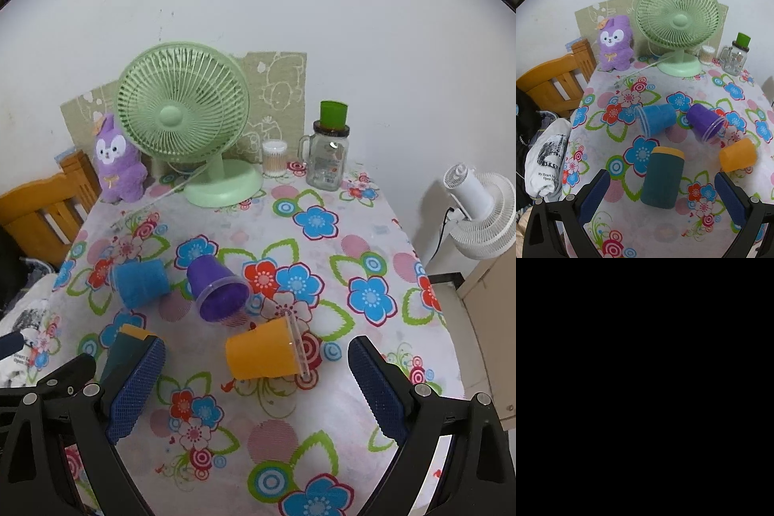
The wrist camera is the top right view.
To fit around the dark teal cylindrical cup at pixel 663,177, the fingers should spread 6.4cm.
